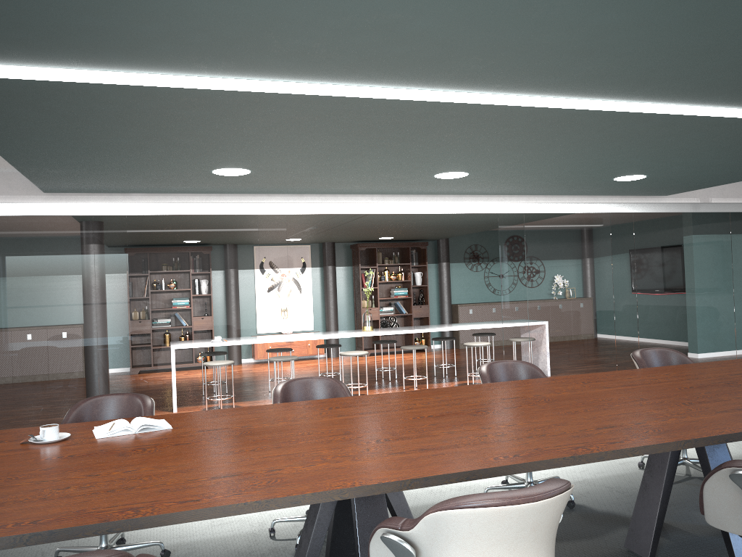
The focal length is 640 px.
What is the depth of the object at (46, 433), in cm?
246.5
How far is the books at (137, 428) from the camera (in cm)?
260.1
